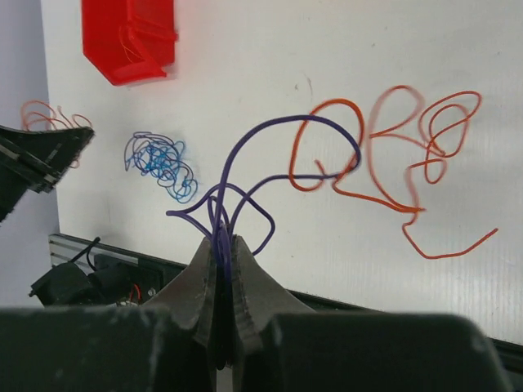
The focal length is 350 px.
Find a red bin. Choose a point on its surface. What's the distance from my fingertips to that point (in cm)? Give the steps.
Where the fingertips would meet: at (221, 236), depth ≈ 14.9 cm
Red bin: at (129, 34), depth ≈ 43.5 cm
Forward = object depth - fingertip depth = 43.5 - 14.9 = 28.6 cm
Right of the fingertips ≈ -11.7 cm
Down from the fingertips ≈ -21.6 cm
Straight-line distance = √(forward² + right² + down²) = √(28.6² + (-11.7)² + (-21.6)²) = 37.7 cm
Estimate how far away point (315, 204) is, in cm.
38.6
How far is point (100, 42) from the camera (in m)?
0.518
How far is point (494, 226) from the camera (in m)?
0.285
